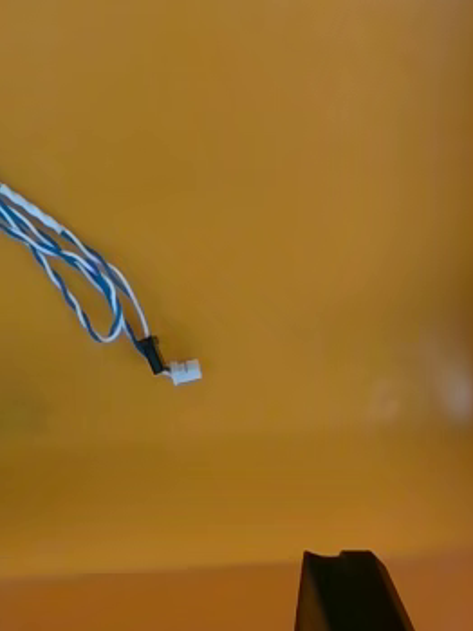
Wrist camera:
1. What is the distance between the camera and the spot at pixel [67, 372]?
21.2 centimeters
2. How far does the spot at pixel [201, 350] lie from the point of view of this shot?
21.1 centimeters
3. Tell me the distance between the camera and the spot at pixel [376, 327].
21.1 centimeters
